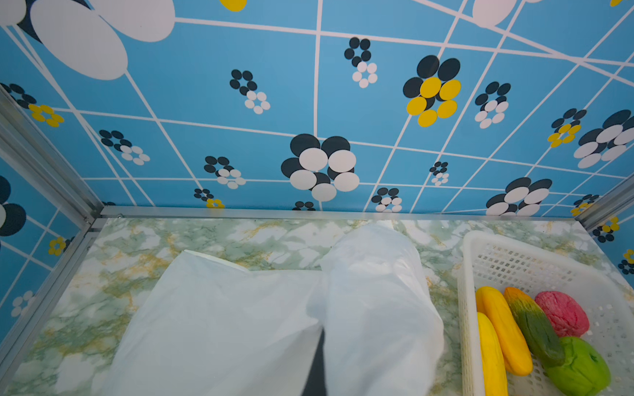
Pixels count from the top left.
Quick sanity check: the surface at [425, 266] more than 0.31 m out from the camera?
Yes.
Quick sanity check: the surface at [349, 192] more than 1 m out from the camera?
No.
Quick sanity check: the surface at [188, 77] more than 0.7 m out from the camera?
No.
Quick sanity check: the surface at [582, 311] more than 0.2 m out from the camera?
Yes.
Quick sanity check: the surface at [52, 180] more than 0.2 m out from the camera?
Yes.
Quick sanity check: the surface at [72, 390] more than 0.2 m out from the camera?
Yes.
